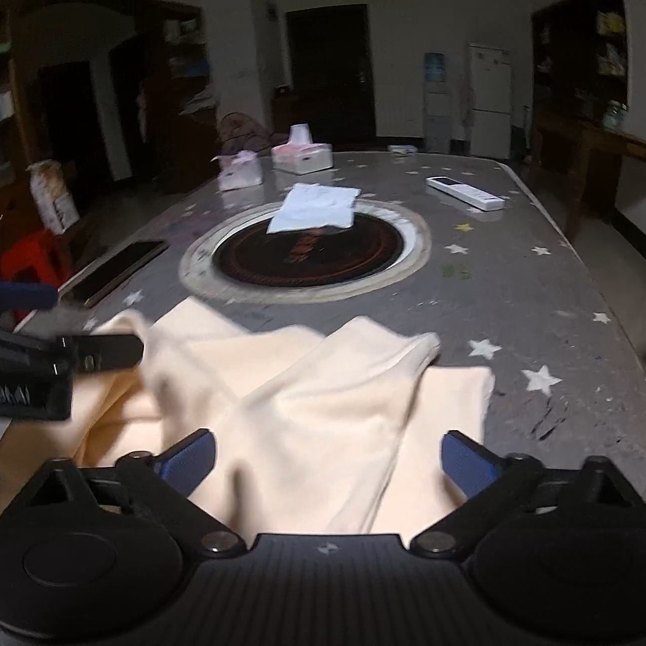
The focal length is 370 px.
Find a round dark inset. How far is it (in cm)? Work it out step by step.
Position in the image: (315, 256)
Edges: (212, 259), (403, 244)
Apparent size = sqrt((403 - 212)**2 + (259 - 244)**2) = 192 px
Physical size ~ 22.8 cm
Depth = focal length * physical size / apparent size = 370 * 22.8 / 192 = 43.9 cm
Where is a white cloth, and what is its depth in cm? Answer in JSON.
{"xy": [328, 429], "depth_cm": 20.8}
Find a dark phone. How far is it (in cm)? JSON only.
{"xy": [85, 292], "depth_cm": 38.0}
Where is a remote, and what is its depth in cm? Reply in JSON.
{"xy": [472, 196], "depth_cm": 50.7}
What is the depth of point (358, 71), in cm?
362.5
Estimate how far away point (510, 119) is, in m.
3.275
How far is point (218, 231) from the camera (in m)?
0.500
